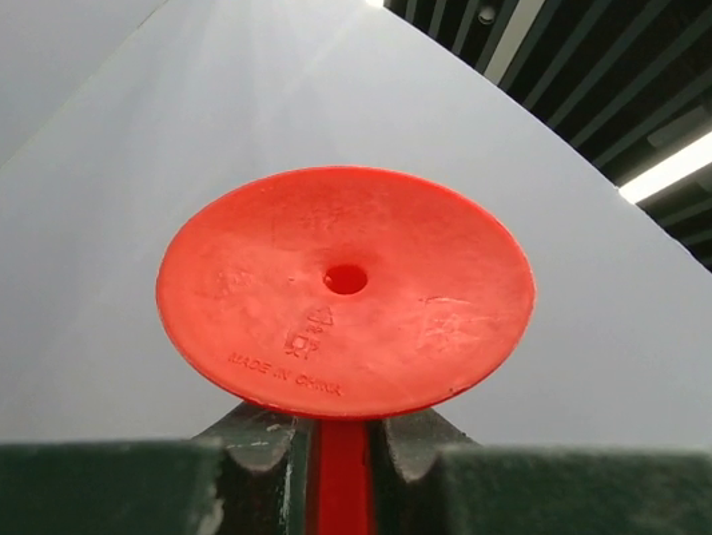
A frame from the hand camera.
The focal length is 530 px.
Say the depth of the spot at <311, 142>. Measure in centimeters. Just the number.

69.1

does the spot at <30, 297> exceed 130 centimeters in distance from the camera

No

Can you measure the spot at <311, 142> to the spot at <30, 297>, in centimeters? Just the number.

42.1

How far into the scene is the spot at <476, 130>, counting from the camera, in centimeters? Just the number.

69.0

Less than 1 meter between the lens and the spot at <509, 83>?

No

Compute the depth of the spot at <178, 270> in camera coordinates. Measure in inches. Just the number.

4.1

